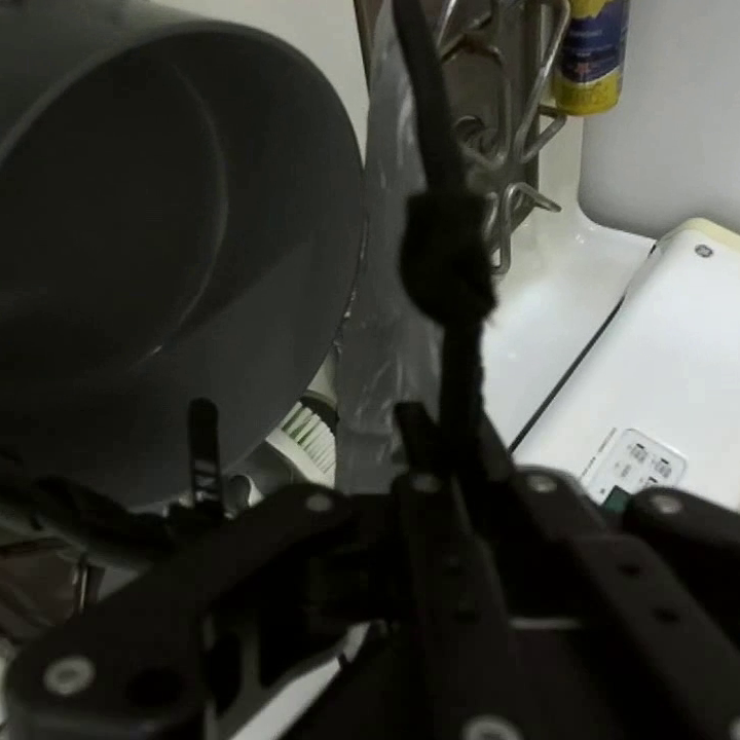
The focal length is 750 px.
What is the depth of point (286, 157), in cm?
29.7
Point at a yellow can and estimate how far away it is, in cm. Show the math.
Pixel: (588, 70)
Endpoints: (560, 53), (622, 59)
Size in the image = √((622 - 560)² + (59 - 53)²) = 62 px
Real size ≈ 5.3 cm
Depth = focal length × real size / size in the image = 750 × 5.3 / 62 = 64.1 cm
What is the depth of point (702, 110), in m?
0.668
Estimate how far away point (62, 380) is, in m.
0.322
